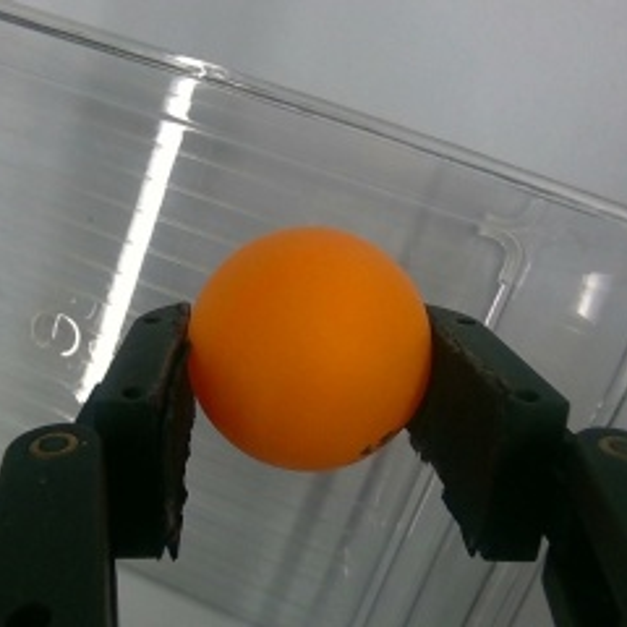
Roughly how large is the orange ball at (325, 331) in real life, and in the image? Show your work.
Physical span: about 3.4 cm
Edges: (224, 433), (392, 265)
Span in pixels = sqrt((392 - 224)^2 + (433 - 265)^2) = 238 px
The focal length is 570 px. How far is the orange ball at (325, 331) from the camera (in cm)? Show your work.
Distance from the camera = focal length * physical span / span in pixels = 570 * 3.4 / 238 = 8.1 cm
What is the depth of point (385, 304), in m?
0.079
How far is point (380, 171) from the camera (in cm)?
16.7
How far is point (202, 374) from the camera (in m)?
0.081
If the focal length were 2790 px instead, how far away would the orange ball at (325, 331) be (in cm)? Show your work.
Distance from the camera = focal length * physical span / span in pixels = 2790 * 3.4 / 238 = 39.9 cm
